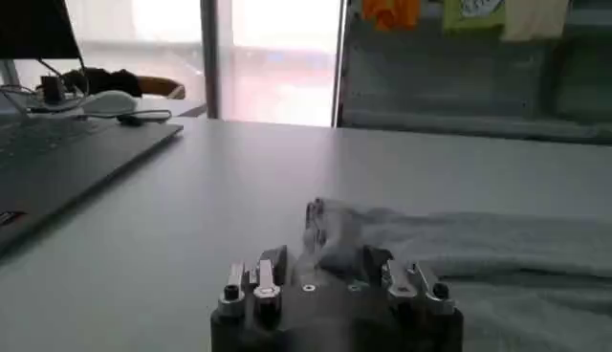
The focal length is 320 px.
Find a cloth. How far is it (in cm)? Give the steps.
Position in the image: (534, 16)
Endpoints: (505, 20), (564, 20)
Apparent size = 564 - 505 = 59 px
Actual size ≈ 18.6 cm
Distance from the camera = focal length × actual size / apparent size = 320 × 18.6 / 59 = 100.9 cm
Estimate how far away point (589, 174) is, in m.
0.439
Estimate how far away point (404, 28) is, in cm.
102.7
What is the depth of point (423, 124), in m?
1.129
